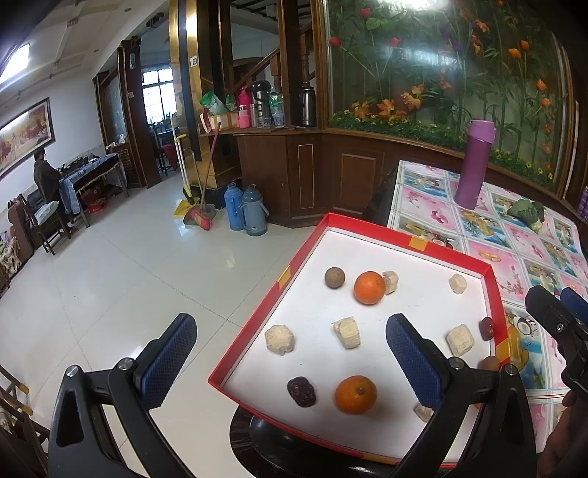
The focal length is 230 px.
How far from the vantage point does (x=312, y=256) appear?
285 millimetres

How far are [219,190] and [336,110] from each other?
1245mm

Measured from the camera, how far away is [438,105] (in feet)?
3.06

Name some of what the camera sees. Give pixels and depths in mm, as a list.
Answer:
- pale beige chunk (390, 282): 224 mm
- round orange mandarin (369, 288): 212 mm
- wrinkled dark red date (301, 392): 145 mm
- white floor (269, 248): 1588 mm

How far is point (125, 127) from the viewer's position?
2.36 m

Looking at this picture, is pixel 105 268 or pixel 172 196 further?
pixel 172 196

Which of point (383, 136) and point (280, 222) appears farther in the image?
point (280, 222)

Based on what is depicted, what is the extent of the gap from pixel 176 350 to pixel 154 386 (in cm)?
2.3

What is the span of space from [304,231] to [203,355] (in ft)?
3.70

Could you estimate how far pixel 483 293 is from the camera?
22.5cm

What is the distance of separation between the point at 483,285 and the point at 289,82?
154.6 centimetres

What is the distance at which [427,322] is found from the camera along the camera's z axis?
202 millimetres

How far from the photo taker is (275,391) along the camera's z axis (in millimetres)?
158

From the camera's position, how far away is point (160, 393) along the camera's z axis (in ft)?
0.21

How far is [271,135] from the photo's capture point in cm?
134.6

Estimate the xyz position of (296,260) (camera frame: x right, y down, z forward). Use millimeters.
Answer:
(5, 13, 246)

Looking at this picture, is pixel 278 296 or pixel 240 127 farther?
pixel 240 127

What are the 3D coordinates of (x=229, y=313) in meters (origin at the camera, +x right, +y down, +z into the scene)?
(-0.334, 0.348, 1.164)
